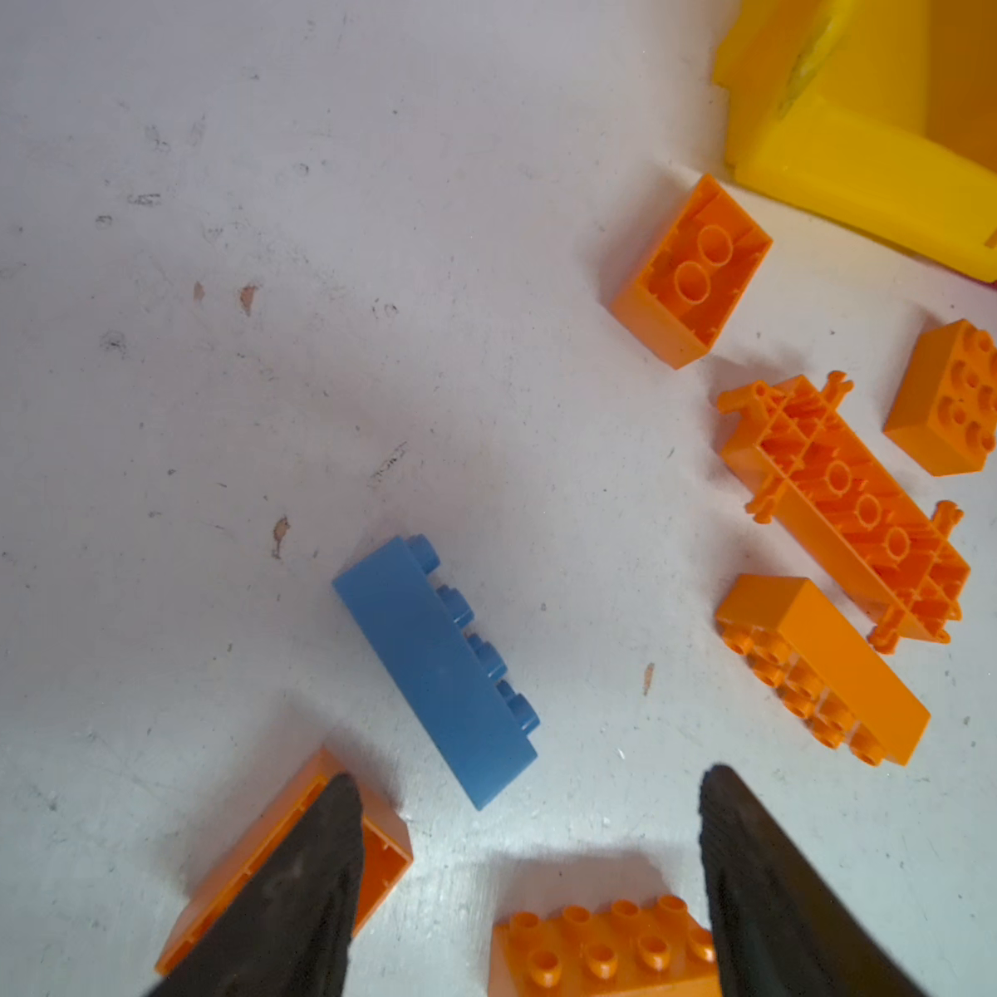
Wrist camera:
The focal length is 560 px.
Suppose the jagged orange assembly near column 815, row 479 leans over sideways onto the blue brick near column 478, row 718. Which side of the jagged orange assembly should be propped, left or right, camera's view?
left
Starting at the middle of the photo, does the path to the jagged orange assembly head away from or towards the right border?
towards
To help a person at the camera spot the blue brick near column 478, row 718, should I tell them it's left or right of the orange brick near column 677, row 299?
left
